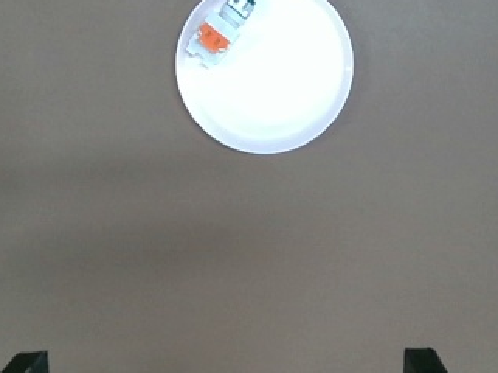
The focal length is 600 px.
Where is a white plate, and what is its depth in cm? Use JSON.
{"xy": [286, 101], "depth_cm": 64.1}
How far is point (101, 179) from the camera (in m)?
0.656
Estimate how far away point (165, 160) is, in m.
0.654
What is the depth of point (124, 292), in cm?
67.2
